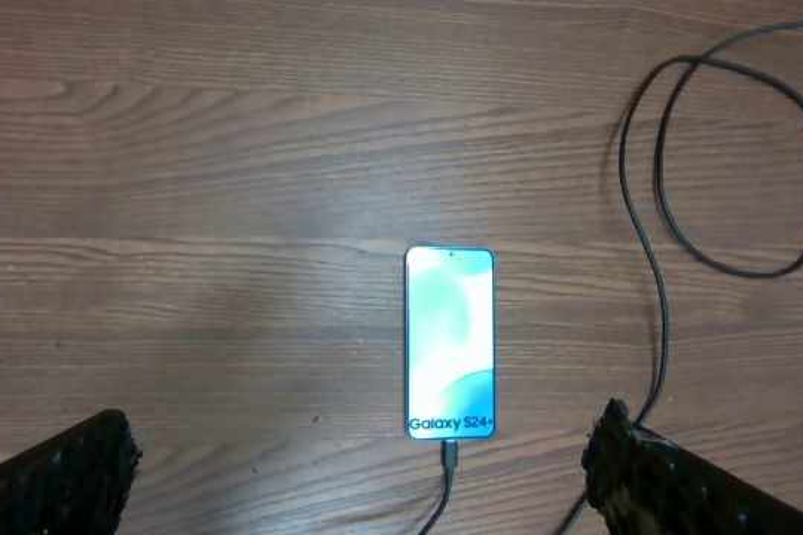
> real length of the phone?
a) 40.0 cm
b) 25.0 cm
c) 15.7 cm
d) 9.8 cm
c)
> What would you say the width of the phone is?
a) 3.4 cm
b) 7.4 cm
b)
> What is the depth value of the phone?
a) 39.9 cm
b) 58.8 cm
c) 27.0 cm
a)
